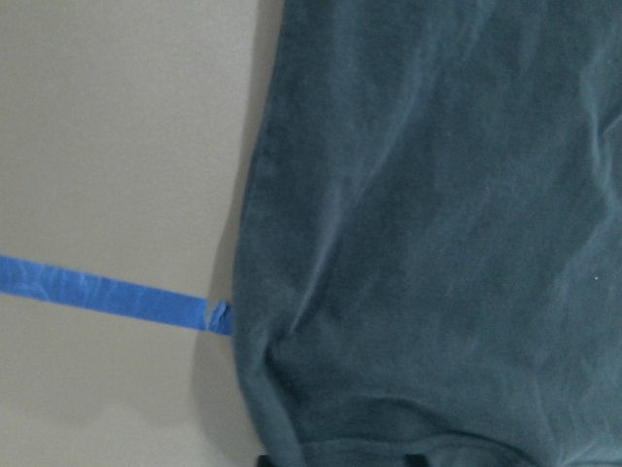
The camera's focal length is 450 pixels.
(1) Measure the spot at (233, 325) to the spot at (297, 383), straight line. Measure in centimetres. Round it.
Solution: 3 centimetres
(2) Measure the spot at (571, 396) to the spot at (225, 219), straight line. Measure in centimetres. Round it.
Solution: 17 centimetres
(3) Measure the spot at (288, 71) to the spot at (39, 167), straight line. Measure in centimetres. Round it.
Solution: 7 centimetres
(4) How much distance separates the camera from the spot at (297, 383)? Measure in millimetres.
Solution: 155 millimetres
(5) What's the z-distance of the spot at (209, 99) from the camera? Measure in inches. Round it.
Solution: 5 inches
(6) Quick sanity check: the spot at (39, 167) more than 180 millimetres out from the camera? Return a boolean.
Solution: false
